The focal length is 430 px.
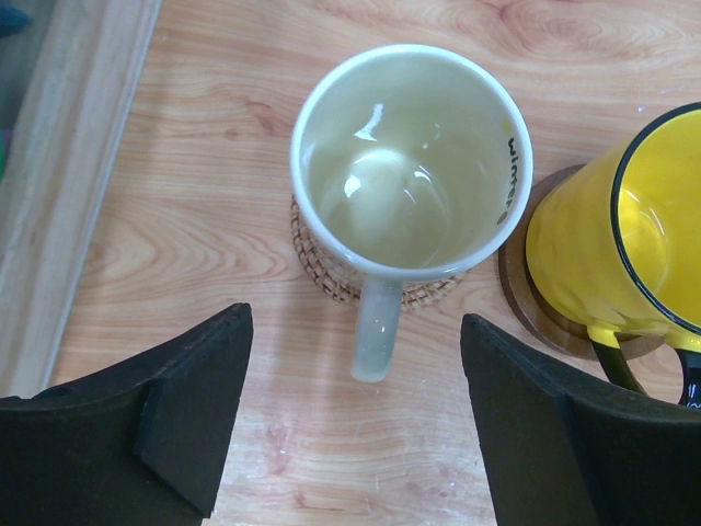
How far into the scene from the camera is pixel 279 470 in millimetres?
225

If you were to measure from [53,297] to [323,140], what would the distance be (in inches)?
6.32

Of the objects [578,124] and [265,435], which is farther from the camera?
[578,124]

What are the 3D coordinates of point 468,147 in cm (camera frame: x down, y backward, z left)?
(-4.9, -17.5, -4.6)

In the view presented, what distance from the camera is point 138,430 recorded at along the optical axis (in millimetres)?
74

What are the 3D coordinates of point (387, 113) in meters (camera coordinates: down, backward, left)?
(-0.063, -0.176, -0.012)

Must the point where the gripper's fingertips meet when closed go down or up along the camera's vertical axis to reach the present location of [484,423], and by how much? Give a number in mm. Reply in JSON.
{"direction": "down", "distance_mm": 25}

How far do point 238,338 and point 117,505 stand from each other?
0.064m

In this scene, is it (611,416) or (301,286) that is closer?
(611,416)

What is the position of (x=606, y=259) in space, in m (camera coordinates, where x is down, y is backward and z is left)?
(-0.003, -0.157, -0.092)

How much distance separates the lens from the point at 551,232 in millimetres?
199

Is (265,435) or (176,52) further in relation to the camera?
(176,52)

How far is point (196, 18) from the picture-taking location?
0.250 meters

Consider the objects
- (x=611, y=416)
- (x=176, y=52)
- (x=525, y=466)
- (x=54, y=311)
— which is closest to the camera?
(x=611, y=416)

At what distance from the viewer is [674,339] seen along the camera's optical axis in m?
0.158

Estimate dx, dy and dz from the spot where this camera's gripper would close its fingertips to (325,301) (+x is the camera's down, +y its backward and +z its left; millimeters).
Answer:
(1, -85, 16)

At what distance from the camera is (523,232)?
9.22 inches

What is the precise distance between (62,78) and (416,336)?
0.693 feet

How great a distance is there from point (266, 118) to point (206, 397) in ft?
0.600

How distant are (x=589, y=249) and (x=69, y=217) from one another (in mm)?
240

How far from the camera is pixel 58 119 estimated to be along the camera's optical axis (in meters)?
0.191

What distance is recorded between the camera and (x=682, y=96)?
0.841 ft

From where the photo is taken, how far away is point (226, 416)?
122 millimetres

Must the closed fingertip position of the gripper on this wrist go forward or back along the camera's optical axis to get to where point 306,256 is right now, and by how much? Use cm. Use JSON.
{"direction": "forward", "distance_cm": 8.5}

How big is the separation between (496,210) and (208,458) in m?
0.123

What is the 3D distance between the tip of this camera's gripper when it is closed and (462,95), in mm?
90

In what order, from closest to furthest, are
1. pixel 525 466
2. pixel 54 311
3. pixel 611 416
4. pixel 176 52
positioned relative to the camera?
pixel 611 416
pixel 525 466
pixel 54 311
pixel 176 52
